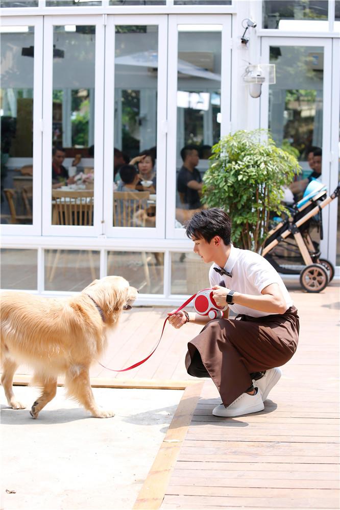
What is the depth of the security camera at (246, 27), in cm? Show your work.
Edge pixels: (252, 20), (240, 43)
True size ≈ 26.4 cm
Apparent size = √((252 - 240)² + (43 - 20)²) = 26 px
Focal length ≈ 660 px
Distance = focal length · true size / apparent size = 660 · 26.4 / 26 = 670.2 cm
